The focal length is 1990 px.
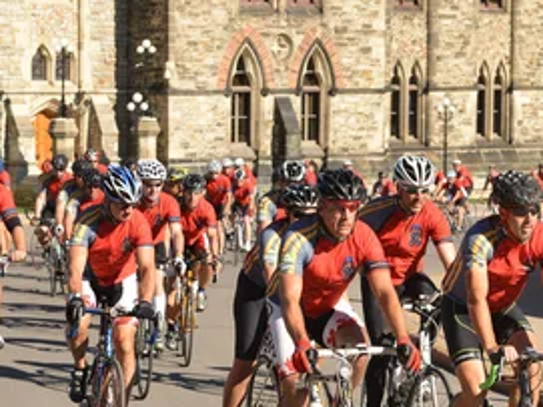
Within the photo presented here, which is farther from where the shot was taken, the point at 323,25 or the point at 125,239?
the point at 323,25

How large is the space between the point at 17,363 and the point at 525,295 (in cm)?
789

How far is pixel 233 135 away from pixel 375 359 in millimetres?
36389

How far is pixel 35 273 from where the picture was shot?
28590mm

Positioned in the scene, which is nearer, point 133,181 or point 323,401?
point 323,401

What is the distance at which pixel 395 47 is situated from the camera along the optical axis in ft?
176

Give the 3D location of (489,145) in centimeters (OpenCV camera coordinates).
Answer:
(612, -163, 5582)

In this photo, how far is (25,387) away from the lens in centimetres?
1646

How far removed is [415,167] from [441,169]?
1668 inches

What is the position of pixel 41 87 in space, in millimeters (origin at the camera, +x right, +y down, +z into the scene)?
(-5314, -2679, 46207)

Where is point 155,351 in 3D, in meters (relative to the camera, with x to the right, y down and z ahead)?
(-1.06, 1.36, 18.23)

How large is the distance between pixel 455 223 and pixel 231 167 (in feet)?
33.4

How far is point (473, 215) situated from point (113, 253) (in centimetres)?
3520

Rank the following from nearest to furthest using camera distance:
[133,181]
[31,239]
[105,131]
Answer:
[133,181] < [31,239] < [105,131]

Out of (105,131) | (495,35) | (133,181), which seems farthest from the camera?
(495,35)

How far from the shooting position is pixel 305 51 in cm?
4967

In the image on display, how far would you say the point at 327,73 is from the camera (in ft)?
165

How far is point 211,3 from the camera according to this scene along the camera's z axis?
47.6 m

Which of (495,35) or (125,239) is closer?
(125,239)

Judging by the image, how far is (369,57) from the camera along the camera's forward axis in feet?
167

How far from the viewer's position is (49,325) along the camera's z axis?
71.0ft

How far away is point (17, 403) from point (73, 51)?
3195cm

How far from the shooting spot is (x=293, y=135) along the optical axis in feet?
160
